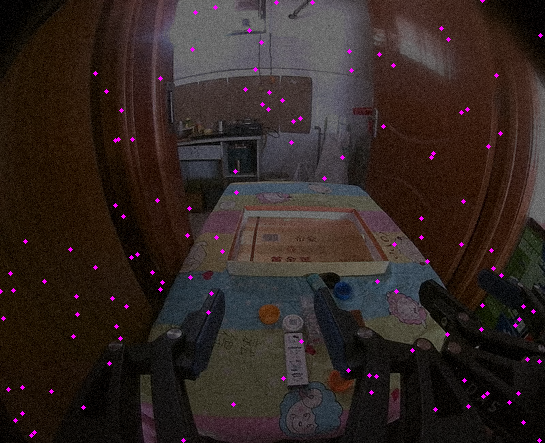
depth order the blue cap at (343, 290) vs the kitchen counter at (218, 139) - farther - The kitchen counter
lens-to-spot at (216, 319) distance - 10 cm
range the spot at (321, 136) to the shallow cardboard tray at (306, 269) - 209 cm
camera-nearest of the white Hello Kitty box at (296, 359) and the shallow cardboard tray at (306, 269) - The white Hello Kitty box
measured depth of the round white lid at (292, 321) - 28 cm
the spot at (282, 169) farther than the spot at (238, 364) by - 199 cm
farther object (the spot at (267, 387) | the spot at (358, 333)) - The spot at (267, 387)
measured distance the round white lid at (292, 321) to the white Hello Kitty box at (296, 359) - 6 cm
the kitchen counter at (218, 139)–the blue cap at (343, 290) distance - 169 cm
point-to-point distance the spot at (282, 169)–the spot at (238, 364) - 219 cm
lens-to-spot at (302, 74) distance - 170 cm
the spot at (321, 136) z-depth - 203 cm
